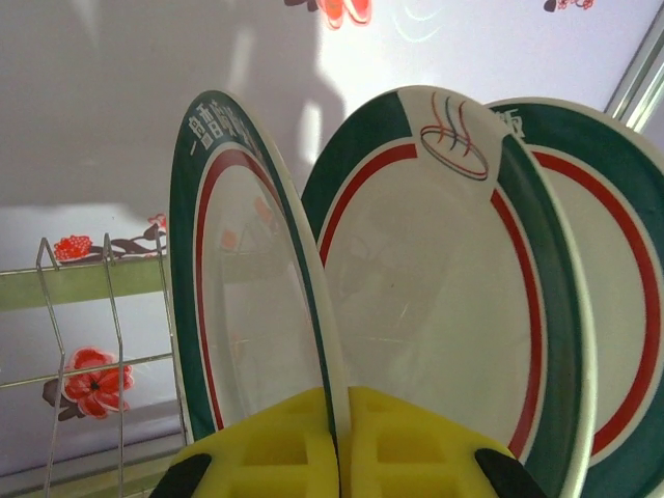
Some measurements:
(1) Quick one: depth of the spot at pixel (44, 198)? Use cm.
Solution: 31.5 cm
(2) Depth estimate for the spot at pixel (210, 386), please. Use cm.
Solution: 19.8 cm
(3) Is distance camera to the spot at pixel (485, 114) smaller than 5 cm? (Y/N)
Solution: N
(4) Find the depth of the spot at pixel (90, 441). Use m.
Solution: 0.491 m
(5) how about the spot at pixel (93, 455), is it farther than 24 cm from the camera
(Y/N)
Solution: Y
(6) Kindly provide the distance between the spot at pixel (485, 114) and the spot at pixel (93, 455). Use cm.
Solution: 59.6 cm
